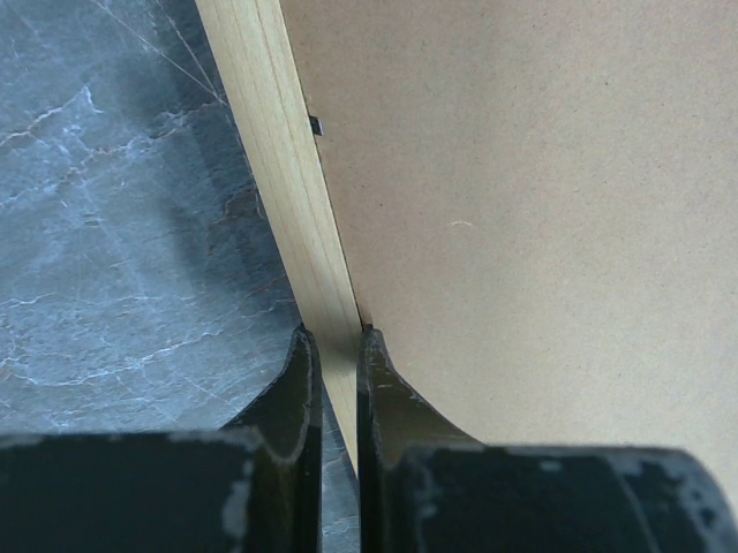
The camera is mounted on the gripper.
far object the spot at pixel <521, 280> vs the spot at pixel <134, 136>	the spot at pixel <521, 280>
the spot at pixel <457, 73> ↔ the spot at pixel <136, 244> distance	3.6 in
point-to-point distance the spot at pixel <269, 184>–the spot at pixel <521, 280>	3.5 in
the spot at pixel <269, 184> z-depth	4.7 in
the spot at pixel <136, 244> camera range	5.1 in
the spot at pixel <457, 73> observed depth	4.8 in
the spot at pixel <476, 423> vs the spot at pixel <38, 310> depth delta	2.7 in
